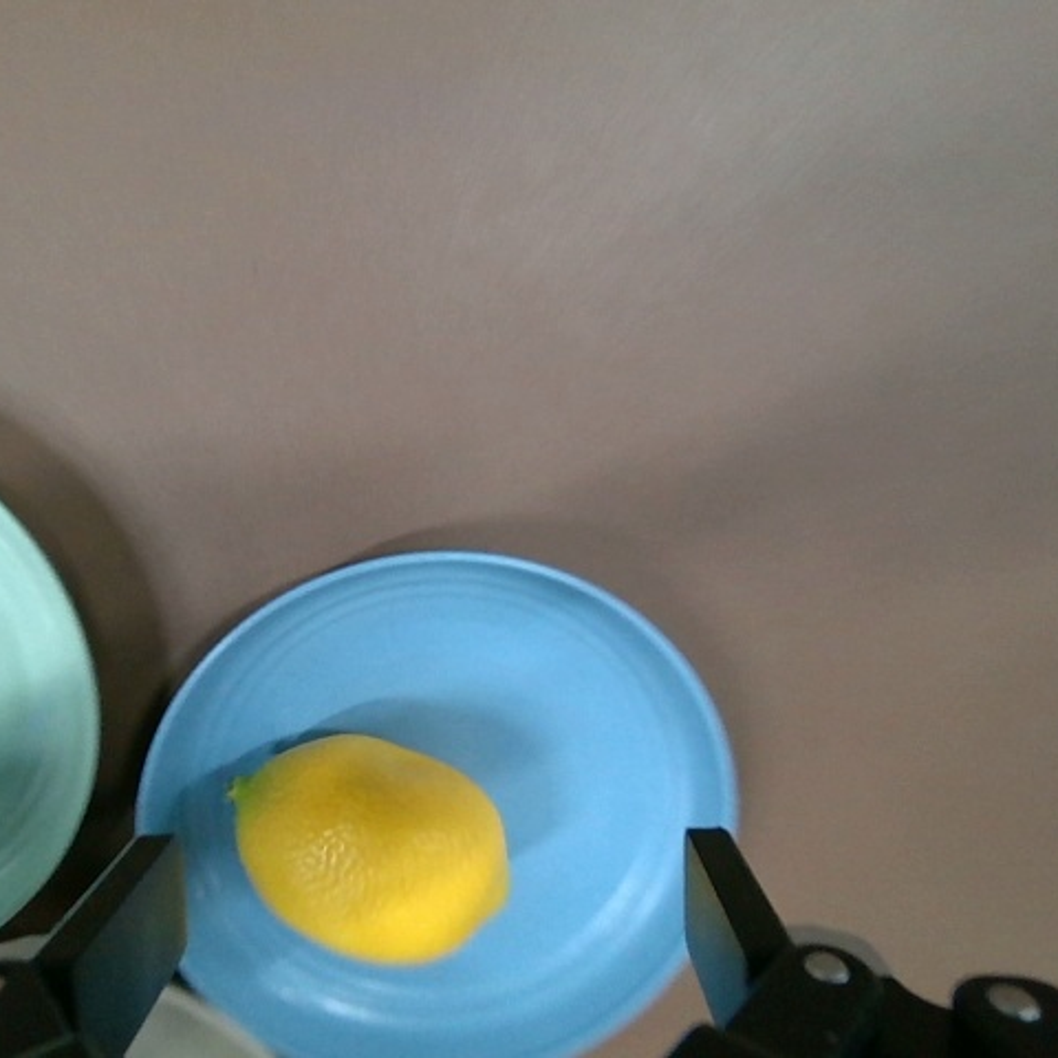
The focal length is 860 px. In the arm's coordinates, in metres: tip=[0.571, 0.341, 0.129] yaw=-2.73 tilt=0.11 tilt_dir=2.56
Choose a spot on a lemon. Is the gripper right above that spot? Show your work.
Lemon: at (371, 847)
Spot straight below the gripper: (433, 627)
Gap right in the image ≈ -0.020 m
Gap up in the image ≈ -0.051 m
Image right, in the arm's axes = (cos(yaw), sin(yaw)) = (cos(-2.73), sin(-2.73)) = (-0.916, -0.400)
Image up, in the arm's axes = (-sin(yaw), cos(yaw)) = (0.400, -0.916)
Move = gap right × image right + gap up × image up = -0.020 × (-0.916, -0.400) + (-0.051) × (0.400, -0.916) = (-0.002, 0.055) m
Target = tip + move = (0.571, 0.341) + (-0.002, 0.055) = (0.569, 0.396) m
Distance to move = √((-0.002)² + 0.055²) = 0.055 m
Lined up (within 0.02 m)? 0.055 ≥ 0.02, so no
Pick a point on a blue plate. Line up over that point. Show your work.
Blue plate: at (490, 662)
Spot straight below the gripper: (433, 627)
Gap right in the image ≈ 0.019 m
Gap up in the image ≈ -0.013 m
Image right, in the arm's axes = (cos(yaw), sin(yaw)) = (cos(-2.73), sin(-2.73)) = (-0.916, -0.400)
Image up, in the arm's axes = (-sin(yaw), cos(yaw)) = (0.400, -0.916)
Move = gap right × image right + gap up × image up = 0.019 × (-0.916, -0.400) + (-0.013) × (0.400, -0.916) = (-0.023, 0.004) m
Target = tip + move = (0.571, 0.341) + (-0.023, 0.004) = (0.548, 0.345) m
Distance to move = √((-0.023)² + 0.004²) = 0.023 m
Lined up to begin with (within 0.02 m)? 0.023 ≥ 0.02, so no
